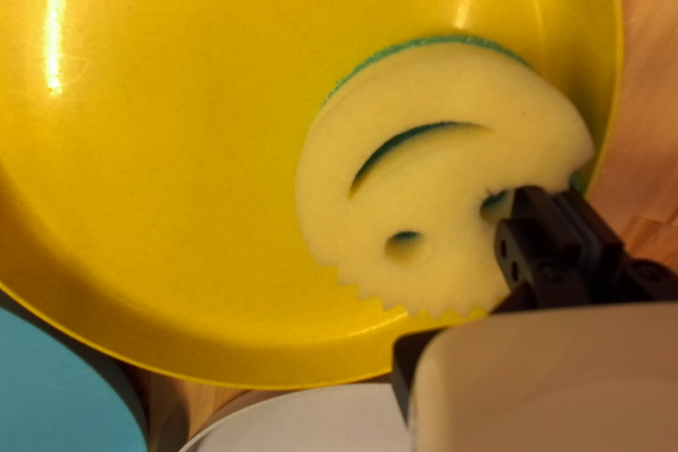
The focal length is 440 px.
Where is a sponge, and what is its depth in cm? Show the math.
Location: (422, 188)
Edge pixels: (358, 290), (504, 55)
Size in the image = √((504 - 358)² + (290 - 55)²) = 277 px
True size ≈ 9.5 cm
Depth = focal length · true size / size in the image = 440 · 9.5 / 277 = 15.1 cm
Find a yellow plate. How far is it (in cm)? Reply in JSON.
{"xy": [175, 185], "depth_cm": 18.5}
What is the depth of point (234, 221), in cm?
19.6
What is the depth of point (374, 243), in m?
0.159
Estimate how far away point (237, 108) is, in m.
0.171
